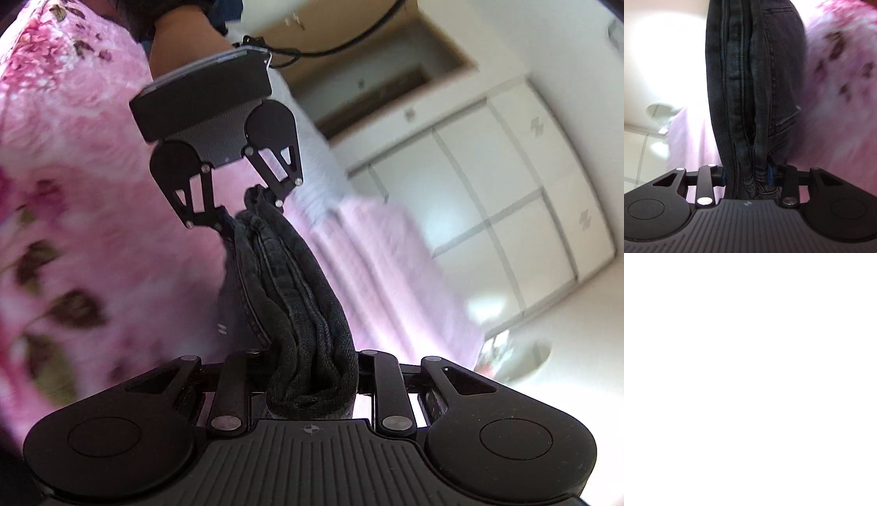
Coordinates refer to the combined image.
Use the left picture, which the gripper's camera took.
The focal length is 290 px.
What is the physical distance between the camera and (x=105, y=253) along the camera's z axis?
0.242 meters

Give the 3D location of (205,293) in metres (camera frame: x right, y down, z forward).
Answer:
(-0.122, 0.027, 0.330)

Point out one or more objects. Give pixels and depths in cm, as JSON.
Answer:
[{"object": "pink floral blanket", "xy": [70, 163], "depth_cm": 23.1}, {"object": "white wardrobe", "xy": [507, 195], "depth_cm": 186.1}]

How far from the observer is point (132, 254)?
0.895 ft

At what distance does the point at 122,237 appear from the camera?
0.267 meters

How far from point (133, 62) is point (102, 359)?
1.792 feet

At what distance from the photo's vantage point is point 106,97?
30.5 cm

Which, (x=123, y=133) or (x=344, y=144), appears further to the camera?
(x=344, y=144)

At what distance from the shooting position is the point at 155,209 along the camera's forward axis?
324 mm

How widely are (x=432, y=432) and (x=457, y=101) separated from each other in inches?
102.97

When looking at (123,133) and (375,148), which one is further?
(375,148)

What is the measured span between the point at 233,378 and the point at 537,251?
97.10 inches

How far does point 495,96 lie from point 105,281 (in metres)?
2.774

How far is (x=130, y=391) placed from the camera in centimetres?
6.6

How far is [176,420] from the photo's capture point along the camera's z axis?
0.055 meters

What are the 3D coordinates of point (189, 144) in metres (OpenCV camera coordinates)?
(-0.083, -0.088, 0.178)

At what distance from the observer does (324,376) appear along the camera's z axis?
9.7cm

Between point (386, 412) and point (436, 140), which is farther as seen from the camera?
point (436, 140)
